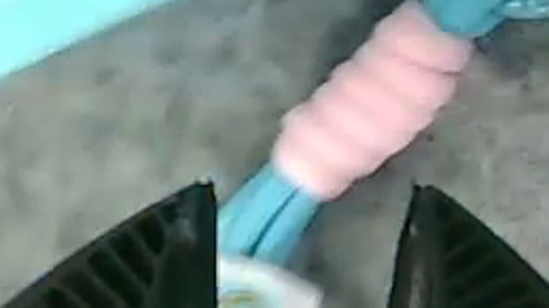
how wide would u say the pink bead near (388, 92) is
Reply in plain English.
Width-wise, the pink bead near (388, 92) comes in at 1.7 cm.
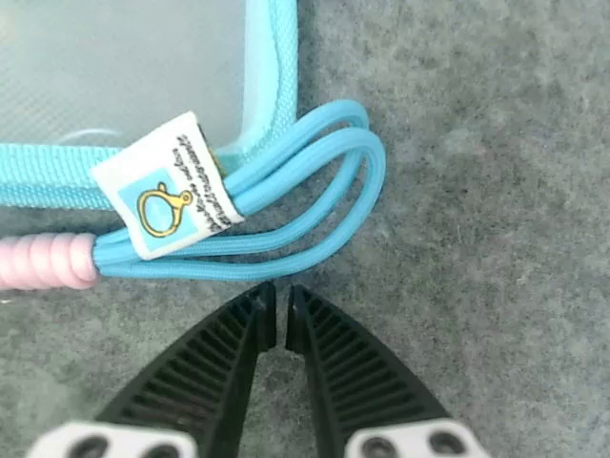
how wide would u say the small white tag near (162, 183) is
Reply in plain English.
Width-wise, the small white tag near (162, 183) comes in at 2.7 cm.
